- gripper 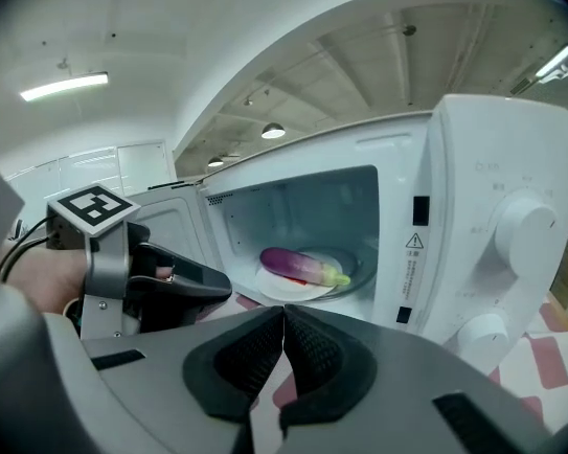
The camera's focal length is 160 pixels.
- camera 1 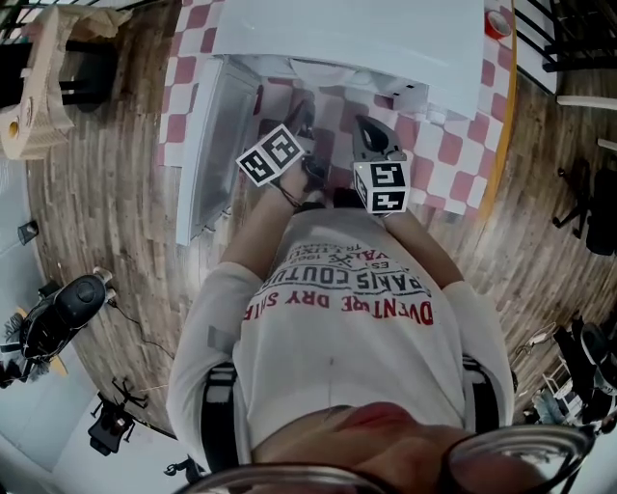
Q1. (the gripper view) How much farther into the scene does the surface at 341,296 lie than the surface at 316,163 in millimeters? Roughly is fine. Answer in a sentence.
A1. Relative to the surface at 316,163, the surface at 341,296 is further back by 82 mm.

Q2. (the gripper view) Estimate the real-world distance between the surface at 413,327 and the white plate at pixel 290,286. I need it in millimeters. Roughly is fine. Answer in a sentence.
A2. Measured in 3D, the distance from the surface at 413,327 to the white plate at pixel 290,286 is 194 mm.

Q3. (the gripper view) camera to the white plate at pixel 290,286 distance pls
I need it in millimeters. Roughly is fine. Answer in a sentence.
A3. Seen from the camera, the white plate at pixel 290,286 lies at a depth of 268 mm.

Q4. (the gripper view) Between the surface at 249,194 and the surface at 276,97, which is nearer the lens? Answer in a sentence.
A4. Of the surface at 276,97 and the surface at 249,194, the lower depth value goes to the surface at 249,194.

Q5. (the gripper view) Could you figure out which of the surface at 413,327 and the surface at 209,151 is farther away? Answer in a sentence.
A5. Checking the surface at 413,327 against the surface at 209,151, the farther from the camera turns out to be the surface at 209,151.

